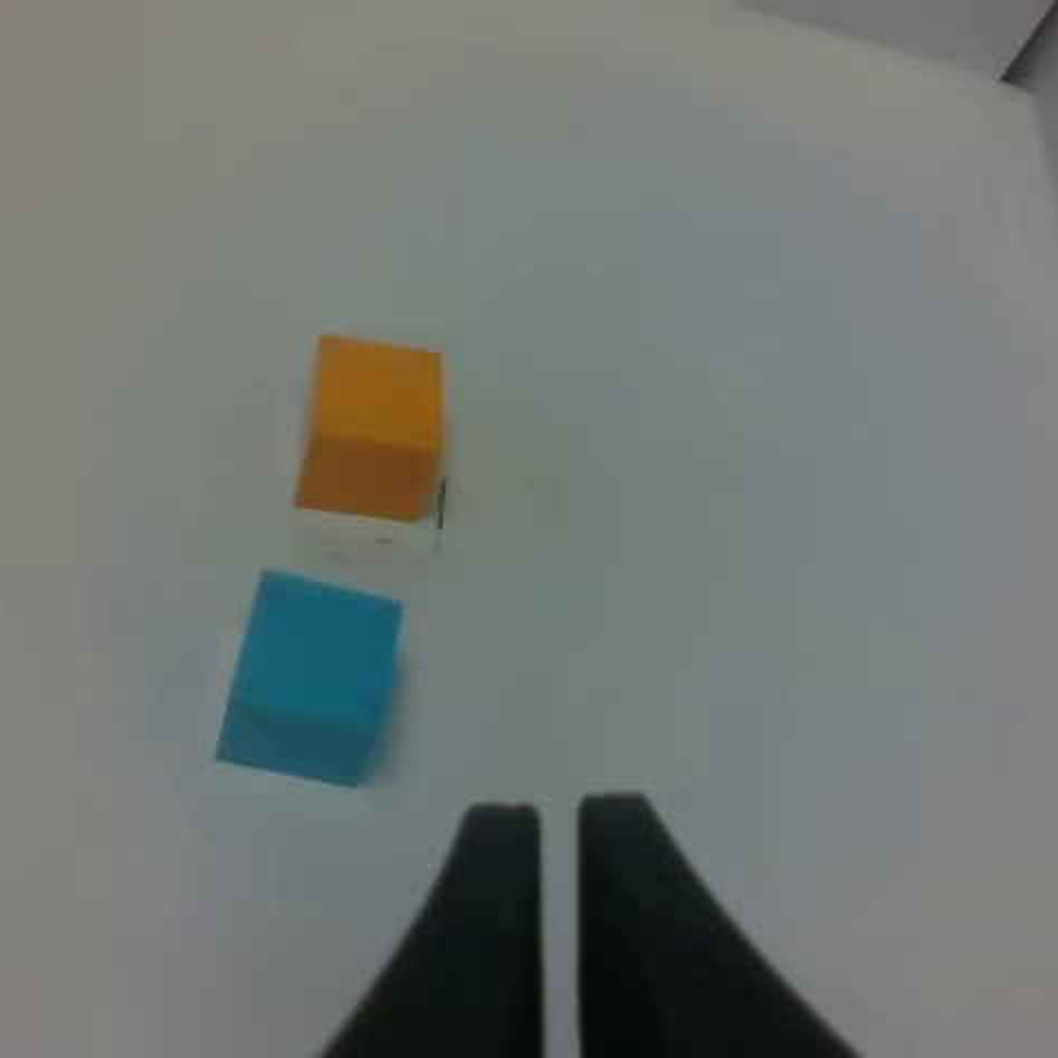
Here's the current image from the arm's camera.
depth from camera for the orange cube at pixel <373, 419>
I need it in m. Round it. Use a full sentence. The distance between the lens and the orange cube at pixel <373, 419> is 0.41 m.
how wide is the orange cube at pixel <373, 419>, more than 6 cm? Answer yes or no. No
